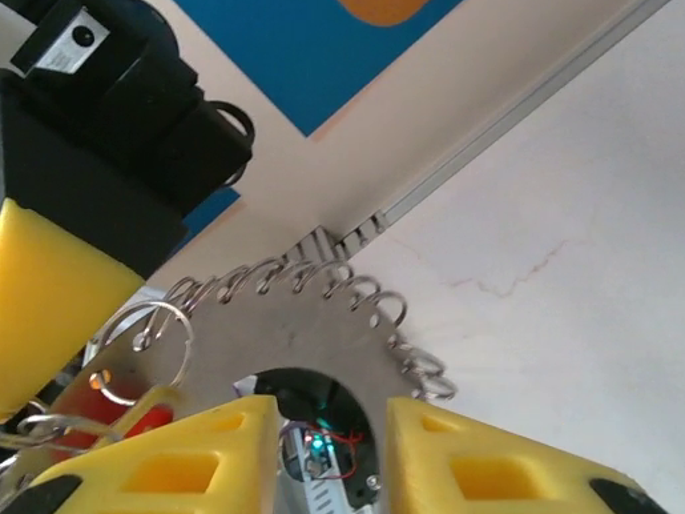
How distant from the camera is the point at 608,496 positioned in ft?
0.208

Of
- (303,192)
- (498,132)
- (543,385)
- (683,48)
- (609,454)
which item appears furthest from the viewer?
(303,192)

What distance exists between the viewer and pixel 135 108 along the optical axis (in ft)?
0.482

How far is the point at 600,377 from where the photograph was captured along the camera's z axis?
435mm

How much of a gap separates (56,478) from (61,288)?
0.174 ft

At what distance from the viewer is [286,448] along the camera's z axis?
596 mm

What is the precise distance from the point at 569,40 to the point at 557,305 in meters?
0.441

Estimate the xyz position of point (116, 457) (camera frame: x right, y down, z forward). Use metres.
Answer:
(-0.030, 0.027, 0.069)

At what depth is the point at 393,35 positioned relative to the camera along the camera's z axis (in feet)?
2.146

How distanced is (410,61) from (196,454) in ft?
2.238

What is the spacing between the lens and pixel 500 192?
61.5cm

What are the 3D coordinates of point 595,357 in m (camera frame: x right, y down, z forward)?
(0.211, 0.084, 0.446)

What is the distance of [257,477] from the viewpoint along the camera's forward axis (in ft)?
0.240

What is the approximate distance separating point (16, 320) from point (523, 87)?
0.775 meters

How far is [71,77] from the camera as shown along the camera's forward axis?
0.142m

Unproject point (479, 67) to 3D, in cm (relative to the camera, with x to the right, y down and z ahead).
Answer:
(19.0, -26.3, 71.8)

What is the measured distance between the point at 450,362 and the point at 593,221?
7.78 inches

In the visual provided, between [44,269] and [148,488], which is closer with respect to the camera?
[148,488]

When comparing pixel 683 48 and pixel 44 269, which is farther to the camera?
pixel 683 48

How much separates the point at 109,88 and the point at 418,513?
136 mm

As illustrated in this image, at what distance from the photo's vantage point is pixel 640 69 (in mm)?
586

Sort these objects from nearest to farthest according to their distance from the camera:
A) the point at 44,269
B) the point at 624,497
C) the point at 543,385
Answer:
the point at 624,497 → the point at 44,269 → the point at 543,385
